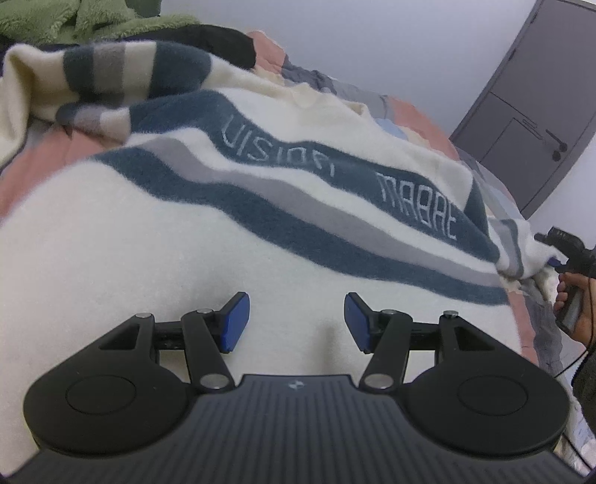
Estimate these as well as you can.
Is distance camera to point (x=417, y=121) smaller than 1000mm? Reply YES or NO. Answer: YES
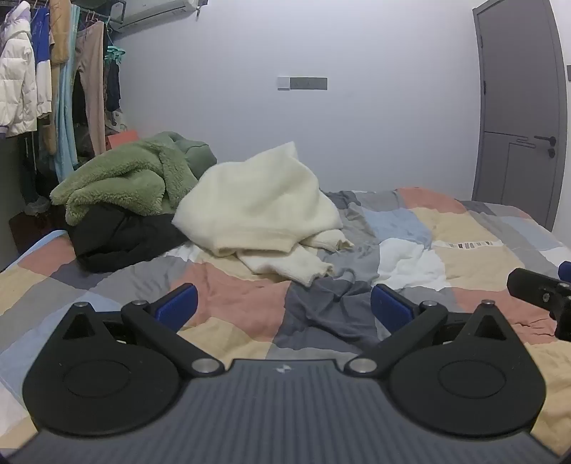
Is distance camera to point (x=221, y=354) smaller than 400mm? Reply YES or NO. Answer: YES
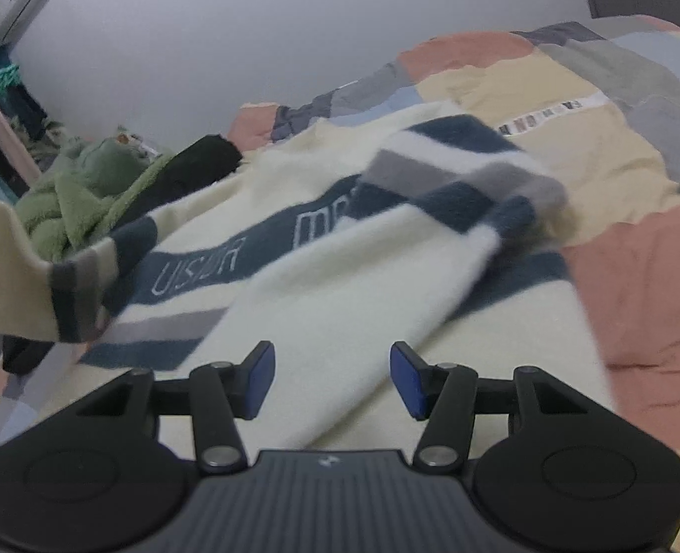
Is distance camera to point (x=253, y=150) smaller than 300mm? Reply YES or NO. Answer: NO
